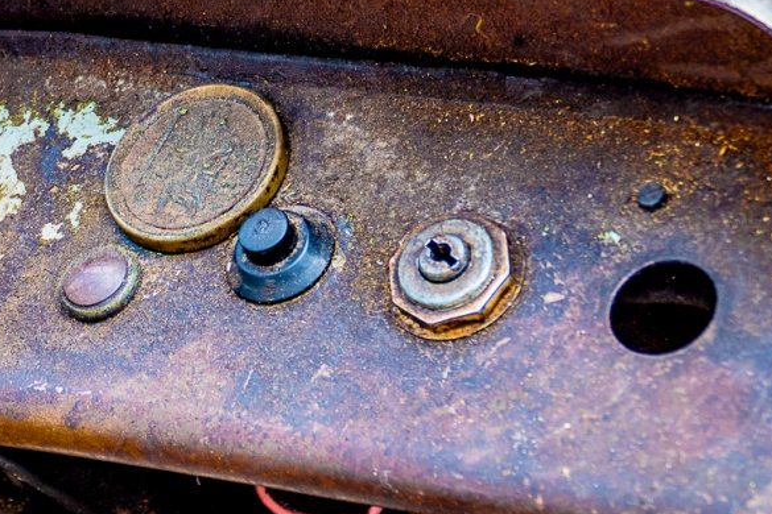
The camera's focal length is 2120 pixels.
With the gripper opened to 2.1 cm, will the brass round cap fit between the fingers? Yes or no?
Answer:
No.
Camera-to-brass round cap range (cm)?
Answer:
47.9 cm.
